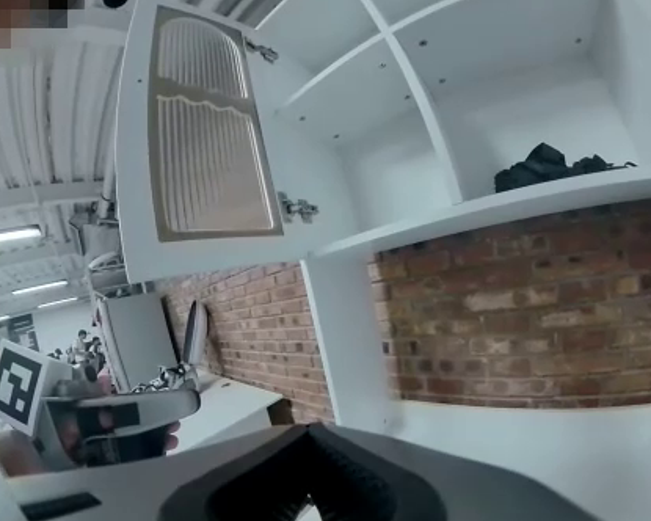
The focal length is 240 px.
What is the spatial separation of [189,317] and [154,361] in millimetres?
874

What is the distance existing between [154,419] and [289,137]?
549 mm

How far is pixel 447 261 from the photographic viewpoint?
0.59 metres

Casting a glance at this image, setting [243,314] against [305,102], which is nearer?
[305,102]

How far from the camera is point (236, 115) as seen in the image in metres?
0.41

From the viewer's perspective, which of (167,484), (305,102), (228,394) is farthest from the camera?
(228,394)

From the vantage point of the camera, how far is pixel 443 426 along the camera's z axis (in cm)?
50.0

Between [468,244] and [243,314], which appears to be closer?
[468,244]

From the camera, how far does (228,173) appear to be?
1.221 ft

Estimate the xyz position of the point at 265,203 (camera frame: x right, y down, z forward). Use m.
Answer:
(-0.104, -0.104, 0.418)

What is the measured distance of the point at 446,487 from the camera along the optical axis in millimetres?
43

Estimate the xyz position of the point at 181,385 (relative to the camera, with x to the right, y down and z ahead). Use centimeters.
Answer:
(-79.9, 66.6, 104.8)

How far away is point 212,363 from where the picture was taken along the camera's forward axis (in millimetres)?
1492

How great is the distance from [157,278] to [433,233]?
46.7cm

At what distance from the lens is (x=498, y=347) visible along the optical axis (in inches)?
20.02

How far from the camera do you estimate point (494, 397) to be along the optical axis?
0.50m

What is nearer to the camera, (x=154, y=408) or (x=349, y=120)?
(x=154, y=408)

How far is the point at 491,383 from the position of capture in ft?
1.68

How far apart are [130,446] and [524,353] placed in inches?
29.72

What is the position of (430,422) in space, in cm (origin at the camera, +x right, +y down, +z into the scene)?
(29.7, 42.7, 52.4)

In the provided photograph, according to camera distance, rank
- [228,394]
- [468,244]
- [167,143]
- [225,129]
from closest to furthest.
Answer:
[167,143] < [225,129] < [468,244] < [228,394]

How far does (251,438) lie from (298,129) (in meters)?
0.61

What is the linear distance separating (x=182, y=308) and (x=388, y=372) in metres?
1.73
